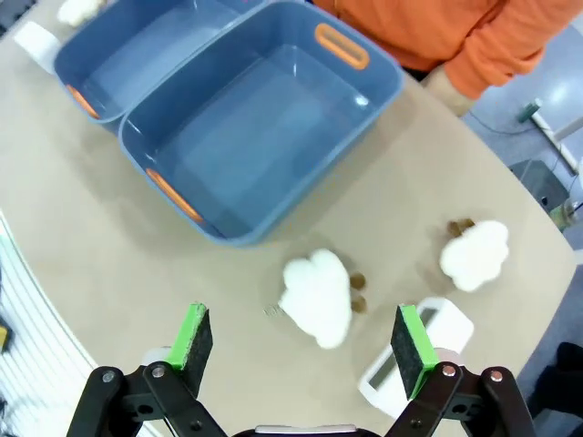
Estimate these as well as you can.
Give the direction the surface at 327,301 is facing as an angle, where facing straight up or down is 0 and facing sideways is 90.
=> 4°
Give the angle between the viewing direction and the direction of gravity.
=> 12°
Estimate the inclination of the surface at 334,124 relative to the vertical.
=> 89°
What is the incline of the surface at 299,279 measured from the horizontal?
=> 22°
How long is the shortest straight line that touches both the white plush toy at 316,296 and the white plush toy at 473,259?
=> 11.8 centimeters
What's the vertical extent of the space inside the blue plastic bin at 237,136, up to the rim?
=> 8.6 centimeters
